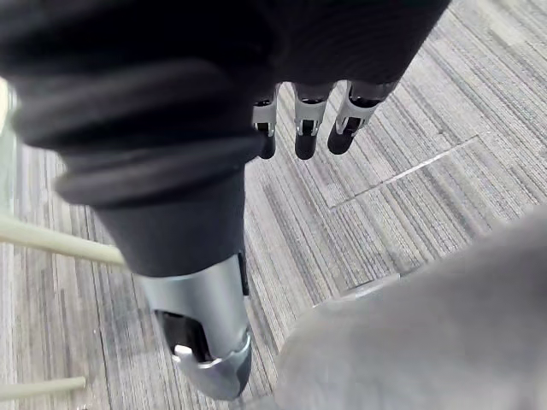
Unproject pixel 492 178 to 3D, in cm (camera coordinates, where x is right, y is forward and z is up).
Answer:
(42.4, 48.5, 6.5)

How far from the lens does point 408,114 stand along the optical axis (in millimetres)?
570

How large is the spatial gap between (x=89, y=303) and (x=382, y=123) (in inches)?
33.16

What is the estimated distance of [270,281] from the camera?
0.55m

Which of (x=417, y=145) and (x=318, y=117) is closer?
(x=318, y=117)

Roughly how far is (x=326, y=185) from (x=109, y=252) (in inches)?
16.88

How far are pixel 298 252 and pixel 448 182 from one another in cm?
32.2

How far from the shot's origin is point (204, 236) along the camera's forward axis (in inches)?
2.52

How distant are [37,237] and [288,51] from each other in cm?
34.3

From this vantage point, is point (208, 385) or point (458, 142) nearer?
point (208, 385)

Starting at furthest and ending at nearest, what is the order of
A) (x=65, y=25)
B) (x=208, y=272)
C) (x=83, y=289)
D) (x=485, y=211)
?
(x=83, y=289)
(x=485, y=211)
(x=208, y=272)
(x=65, y=25)

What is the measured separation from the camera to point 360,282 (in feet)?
1.64

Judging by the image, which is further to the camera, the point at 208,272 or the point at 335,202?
the point at 335,202

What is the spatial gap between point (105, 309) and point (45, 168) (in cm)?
59.0

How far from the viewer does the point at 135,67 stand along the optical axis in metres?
0.04

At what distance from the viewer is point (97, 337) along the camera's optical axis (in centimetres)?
63.4

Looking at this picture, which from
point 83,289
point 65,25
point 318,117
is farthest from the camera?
point 83,289

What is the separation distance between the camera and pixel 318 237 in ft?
1.81

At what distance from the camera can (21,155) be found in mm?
973

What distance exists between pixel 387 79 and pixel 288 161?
54.3 cm

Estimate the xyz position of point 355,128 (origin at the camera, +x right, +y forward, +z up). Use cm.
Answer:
(5.4, 15.9, 5.2)

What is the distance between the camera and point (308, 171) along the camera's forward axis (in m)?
0.60

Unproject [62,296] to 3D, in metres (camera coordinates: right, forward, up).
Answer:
(-0.553, 0.708, -0.226)
